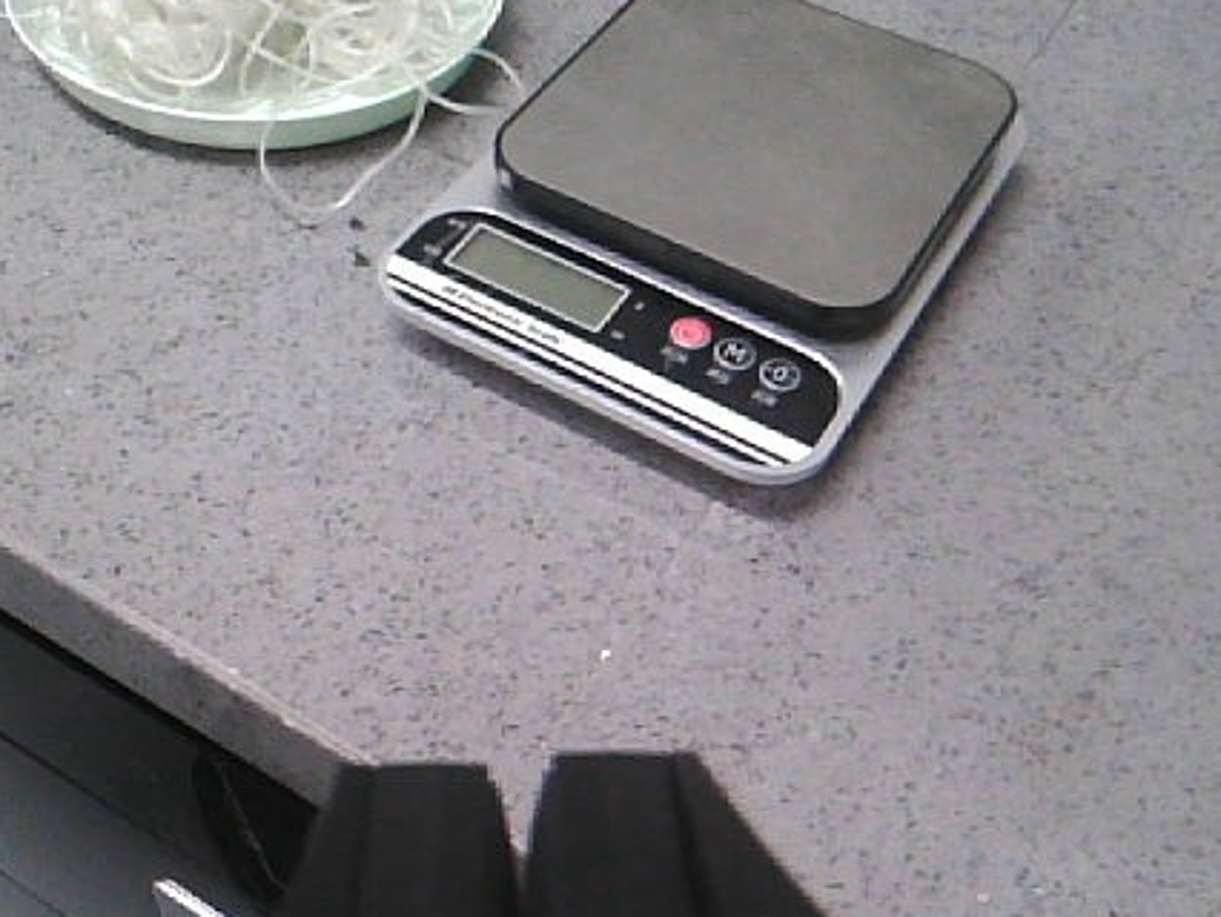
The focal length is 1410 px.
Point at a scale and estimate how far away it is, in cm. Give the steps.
Position in the image: (715, 224)
Endpoints: (518, 109), (923, 304)
Size in pixels = √((923 − 518)² + (304 − 109)²) = 449 px
Actual size ≈ 14.2 cm
Distance from the camera = focal length × actual size / size in pixels = 1410 × 14.2 / 449 = 44.6 cm
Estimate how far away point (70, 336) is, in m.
0.43
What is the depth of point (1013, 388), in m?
0.44
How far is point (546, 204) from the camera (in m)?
0.44
